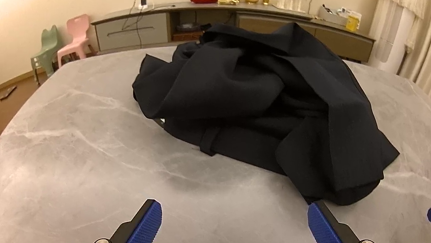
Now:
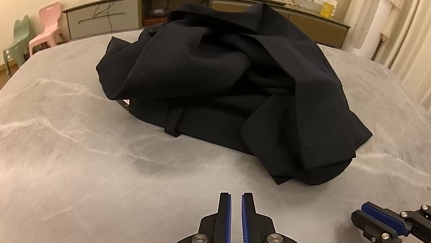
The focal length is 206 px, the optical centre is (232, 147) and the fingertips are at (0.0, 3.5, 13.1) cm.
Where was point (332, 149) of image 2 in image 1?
[361, 172]
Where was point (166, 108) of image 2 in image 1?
[202, 127]
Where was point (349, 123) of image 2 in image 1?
[378, 144]
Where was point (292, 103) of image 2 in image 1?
[325, 127]
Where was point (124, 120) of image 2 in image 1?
[158, 137]
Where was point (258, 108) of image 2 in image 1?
[292, 131]
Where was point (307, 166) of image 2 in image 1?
[337, 188]
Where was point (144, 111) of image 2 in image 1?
[180, 130]
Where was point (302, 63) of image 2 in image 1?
[333, 86]
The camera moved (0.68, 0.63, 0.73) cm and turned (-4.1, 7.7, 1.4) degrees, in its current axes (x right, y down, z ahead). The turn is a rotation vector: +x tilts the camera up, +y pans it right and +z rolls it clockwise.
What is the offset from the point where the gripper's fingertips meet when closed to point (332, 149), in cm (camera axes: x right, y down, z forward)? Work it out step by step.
In image 1: (361, 172)
Lens distortion: too large to triangulate
Depth by eye ≈ 17.3 cm
Right of the camera ≈ 9.2 cm
Down from the camera ≈ 0.2 cm
Offset = (right, down, depth) − fingertips = (9.2, 0.2, 17.3) − (0.0, 3.5, 13.1) = (9.2, -3.3, 4.2) cm
Between the fingers? no
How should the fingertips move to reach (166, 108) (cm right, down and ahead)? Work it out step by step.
In image 1: (202, 127)
Lens distortion: small
With the camera's turn undone = (202, 127) rotated by (4.1, -7.7, -1.4) degrees = (172, 112)
Shift in x = 172 − 166 = 6 px, too small to triangulate
Depth by eye ≈ 23.5 cm
Right of the camera ≈ -7.9 cm
Down from the camera ≈ -4.7 cm
Offset = (right, down, depth) − fingertips = (-7.9, -4.7, 23.5) − (0.0, 3.5, 13.1) = (-7.9, -8.2, 10.4) cm
Between the fingers? no
